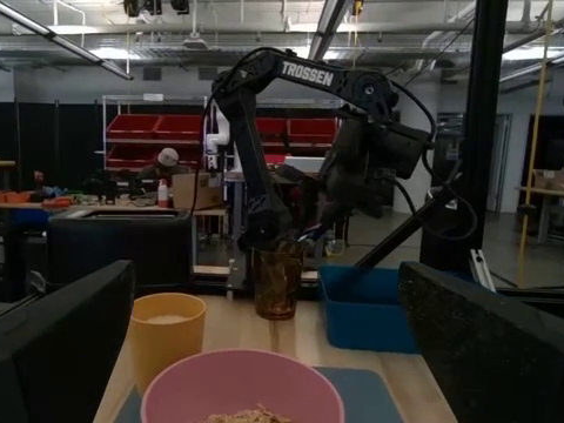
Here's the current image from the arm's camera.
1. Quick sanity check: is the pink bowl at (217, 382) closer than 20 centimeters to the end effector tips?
nope
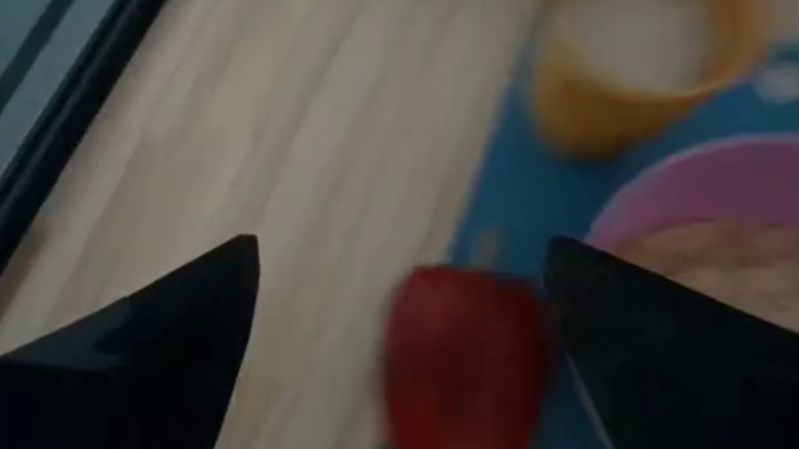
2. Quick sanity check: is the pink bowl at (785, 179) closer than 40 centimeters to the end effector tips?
yep
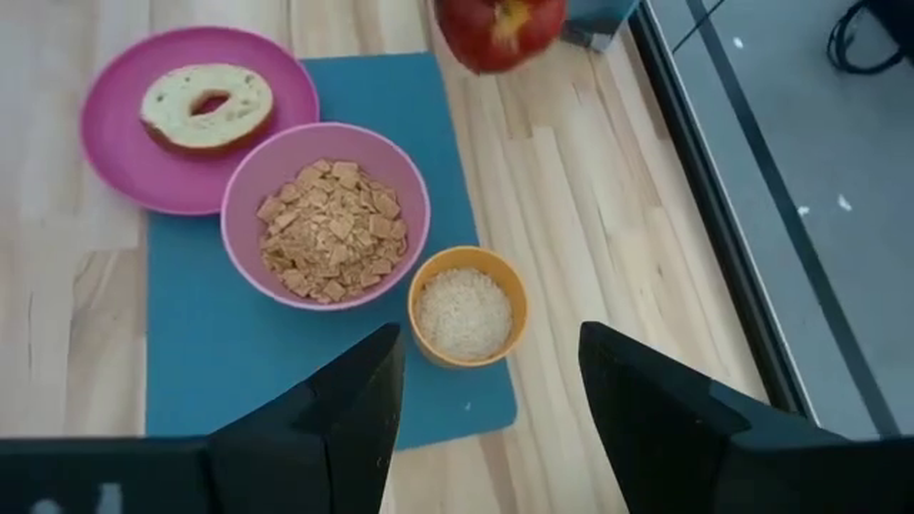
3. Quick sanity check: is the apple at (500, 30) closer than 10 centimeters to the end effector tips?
nope
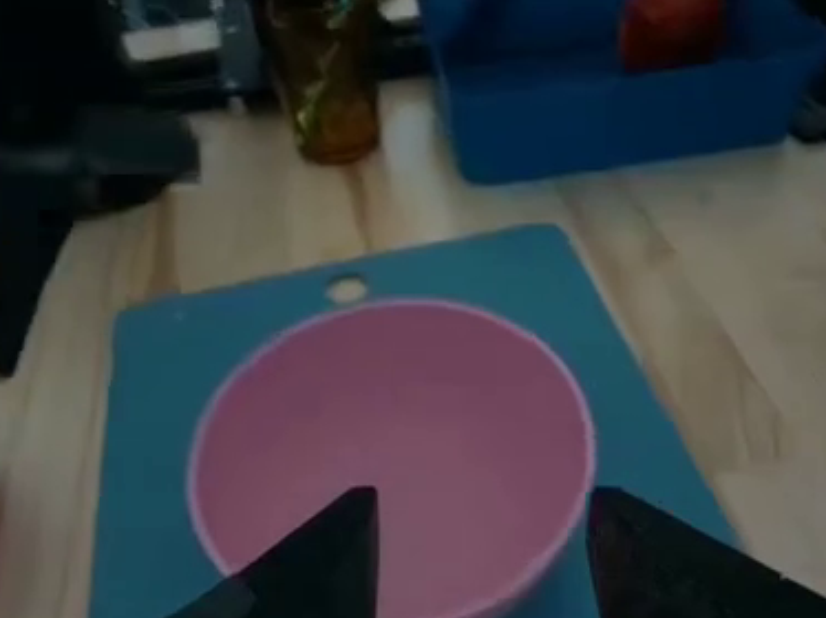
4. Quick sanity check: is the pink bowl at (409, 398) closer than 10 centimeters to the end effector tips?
nope
